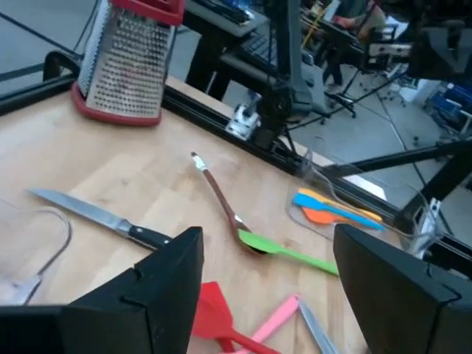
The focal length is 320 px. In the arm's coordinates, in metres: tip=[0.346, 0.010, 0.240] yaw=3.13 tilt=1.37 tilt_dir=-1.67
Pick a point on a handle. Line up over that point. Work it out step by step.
Handle: pixel (239, 338)
Where the gripper would land: below the image
Error right in the image ≈ 0.092 m
Error up in the image ≈ 0.103 m
Image right, in the arm's axes = (cos(yaw), sin(yaw)) = (cos(3.13), sin(3.13)) = (-1.000, 0.012)
Image up, in the arm's axes = (-sin(yaw), cos(yaw)) = (-0.012, -1.000)
Move = error right × image right + error up × image up = 0.092 × (-1.000, 0.012) + 0.103 × (-0.012, -1.000) = (-0.093, -0.102) m
Goal = tip + move = (0.346, 0.010) + (-0.093, -0.102) = (0.253, -0.092) m
Distance to move = √((-0.093)² + (-0.102)²) = 0.138 m
Lined up before the move (within 0.02 m)? 0.138 ≥ 0.02, so no
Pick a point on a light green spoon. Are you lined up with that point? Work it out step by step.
Light green spoon: pixel (259, 242)
Where the gripper would land: below the image
Error right in the image ≈ 0.121 m
Error up in the image ≈ 0.253 m
Image right, in the arm's axes = (cos(yaw), sin(yaw)) = (cos(3.13), sin(3.13)) = (-1.000, 0.012)
Image up, in the arm's axes = (-sin(yaw), cos(yaw)) = (-0.012, -1.000)
Move = error right × image right + error up × image up = 0.121 × (-1.000, 0.012) + 0.253 × (-0.012, -1.000) = (-0.124, -0.252) m
Goal = tip + move = (0.346, 0.010) + (-0.124, -0.252) = (0.222, -0.242) m
Distance to move = √((-0.124)² + (-0.252)²) = 0.281 m
Lined up (within 0.02 m)? 0.281 ≥ 0.02, so no
